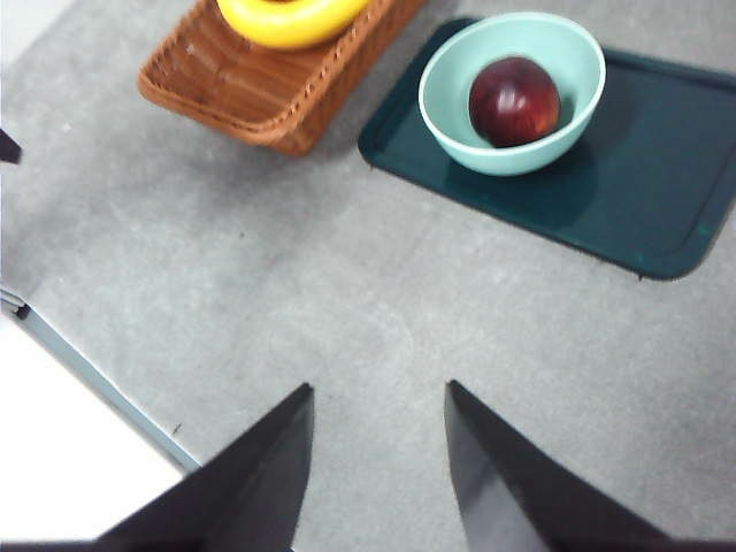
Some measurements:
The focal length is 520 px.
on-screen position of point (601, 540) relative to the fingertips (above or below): below
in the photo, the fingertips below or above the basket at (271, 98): below
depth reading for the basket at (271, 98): 48.5 cm
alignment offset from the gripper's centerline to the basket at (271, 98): left by 9.8 cm / up by 5.0 cm
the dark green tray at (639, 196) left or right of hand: right
